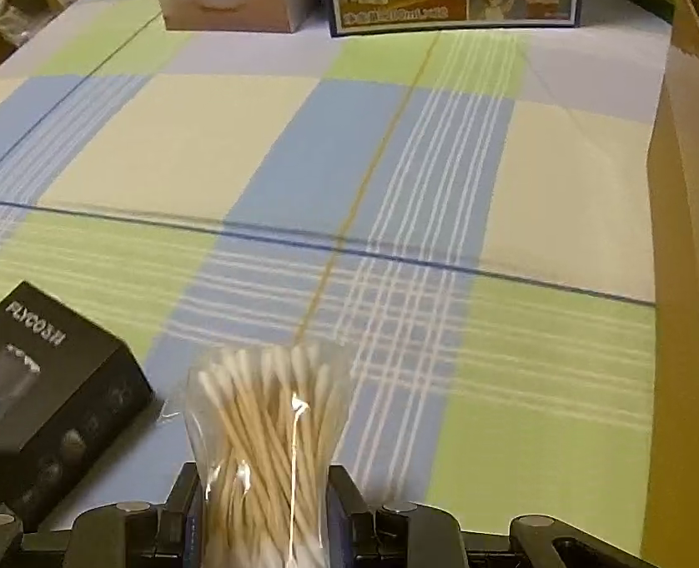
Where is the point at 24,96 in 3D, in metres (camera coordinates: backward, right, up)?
(-0.497, -0.290, 0.178)

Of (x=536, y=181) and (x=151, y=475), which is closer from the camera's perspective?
(x=151, y=475)

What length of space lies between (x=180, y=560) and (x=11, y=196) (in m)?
0.393

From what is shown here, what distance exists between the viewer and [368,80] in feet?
1.486

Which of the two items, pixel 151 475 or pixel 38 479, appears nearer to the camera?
pixel 38 479

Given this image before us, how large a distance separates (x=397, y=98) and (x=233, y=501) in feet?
1.183

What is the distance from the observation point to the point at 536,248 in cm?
32.8

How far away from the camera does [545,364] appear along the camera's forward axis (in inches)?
10.97

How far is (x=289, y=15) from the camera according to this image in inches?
19.82

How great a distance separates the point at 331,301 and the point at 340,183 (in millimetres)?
93

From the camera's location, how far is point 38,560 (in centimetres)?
7.8

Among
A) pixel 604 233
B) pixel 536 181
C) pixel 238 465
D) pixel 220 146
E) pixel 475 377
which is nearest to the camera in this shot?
pixel 238 465

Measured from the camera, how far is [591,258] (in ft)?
1.051

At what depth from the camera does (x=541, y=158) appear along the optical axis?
1.246 feet

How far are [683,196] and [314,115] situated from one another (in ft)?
0.843

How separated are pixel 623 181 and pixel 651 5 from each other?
29.8 cm

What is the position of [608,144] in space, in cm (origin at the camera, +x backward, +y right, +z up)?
(-38.8, 17.5, 9.4)

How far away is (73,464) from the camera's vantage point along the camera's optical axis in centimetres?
23.6

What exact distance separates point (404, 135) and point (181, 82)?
0.197 metres

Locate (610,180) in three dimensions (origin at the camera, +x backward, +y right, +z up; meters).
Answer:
(-0.363, 0.164, 0.066)

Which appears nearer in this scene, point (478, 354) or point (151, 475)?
point (151, 475)

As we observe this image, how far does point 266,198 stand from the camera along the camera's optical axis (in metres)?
0.369

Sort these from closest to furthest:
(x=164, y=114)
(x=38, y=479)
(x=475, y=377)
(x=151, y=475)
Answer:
(x=38, y=479) < (x=151, y=475) < (x=475, y=377) < (x=164, y=114)
